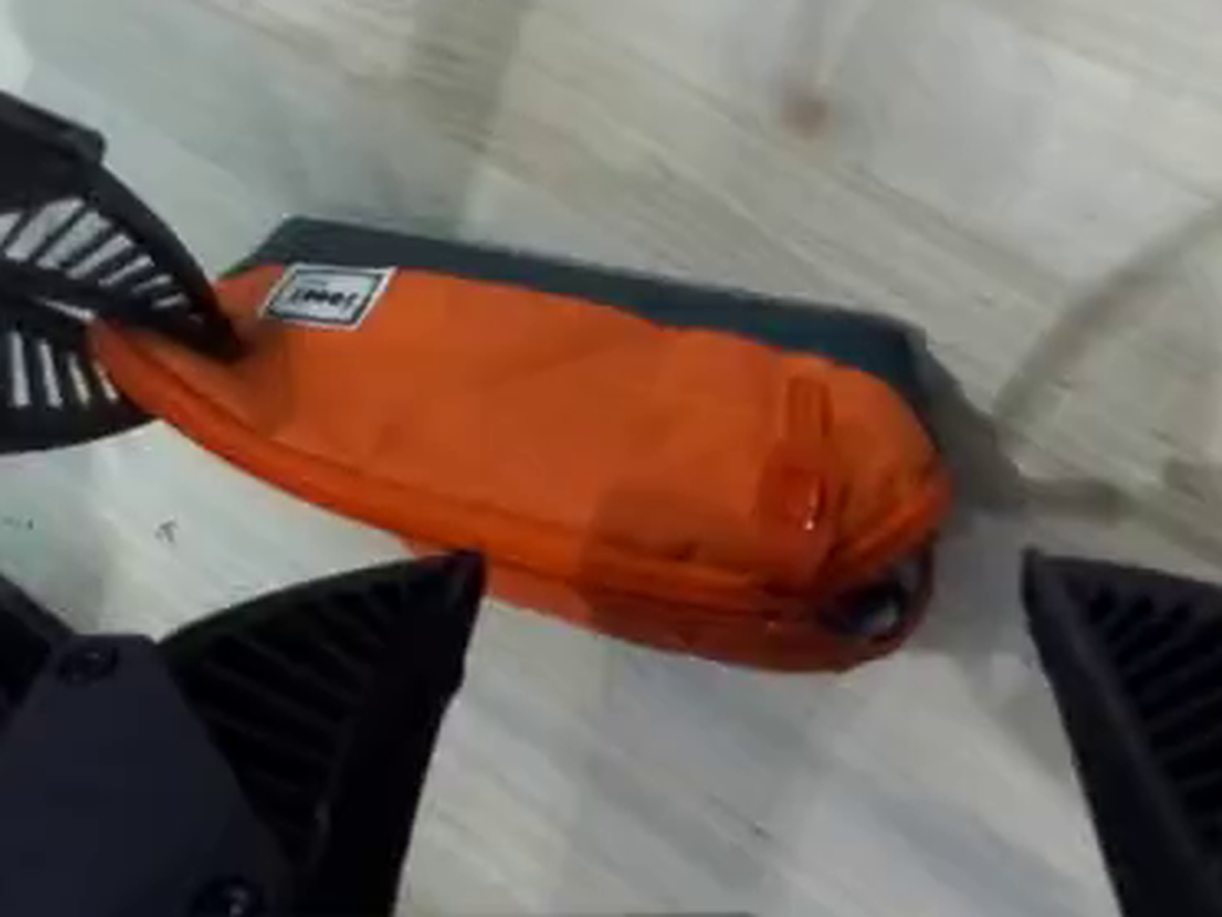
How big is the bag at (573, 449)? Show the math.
Physical span ≈ 20.3 cm
Edge pixels: (107, 370), (946, 513)
Span in the image = √((946 - 107)² + (513 - 370)²) = 851 px
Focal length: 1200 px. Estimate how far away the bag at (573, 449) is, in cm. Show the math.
Distance from the camera = focal length × physical span / span in the image = 1200 × 20.3 / 851 = 28.6 cm
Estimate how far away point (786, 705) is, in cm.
34.6
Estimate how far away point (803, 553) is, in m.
0.24
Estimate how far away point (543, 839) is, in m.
0.39
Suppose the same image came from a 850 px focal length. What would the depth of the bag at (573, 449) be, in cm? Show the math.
Distance from the camera = focal length × physical span / span in the image = 850 × 20.3 / 851 = 20.3 cm
